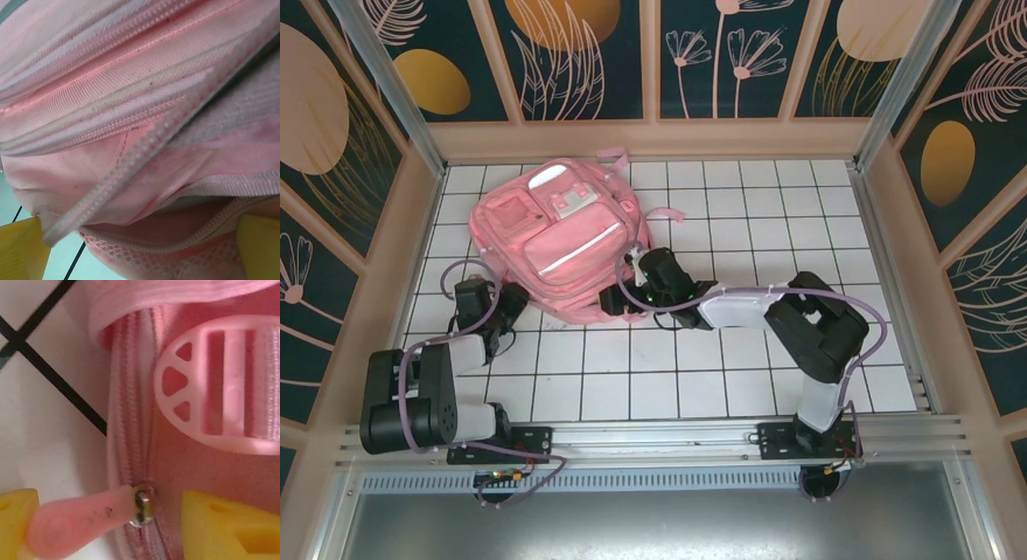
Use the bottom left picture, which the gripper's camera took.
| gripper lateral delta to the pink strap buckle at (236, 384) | right: 3.4 centimetres |
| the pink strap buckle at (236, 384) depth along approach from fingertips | 1.2 centimetres |
